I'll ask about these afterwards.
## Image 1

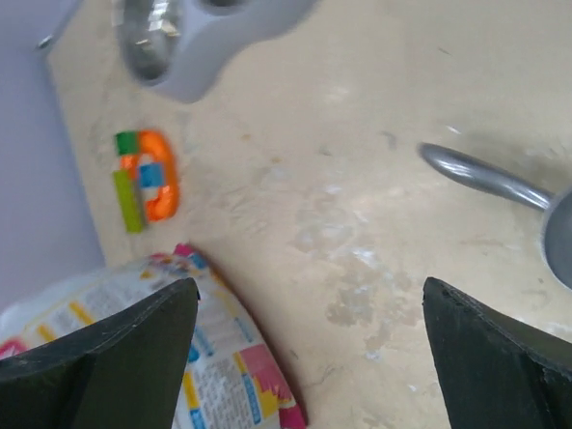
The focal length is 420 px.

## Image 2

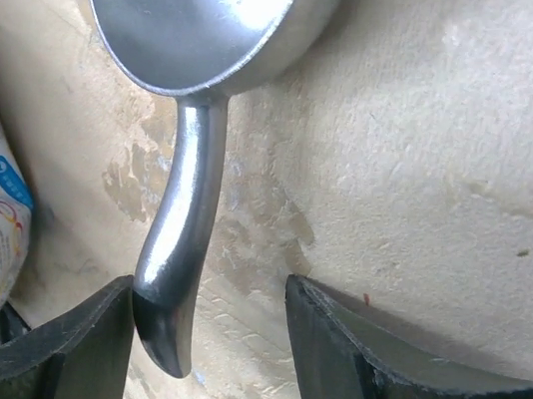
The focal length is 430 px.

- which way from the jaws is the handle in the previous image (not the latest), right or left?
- right
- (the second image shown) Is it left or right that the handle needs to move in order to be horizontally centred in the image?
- right
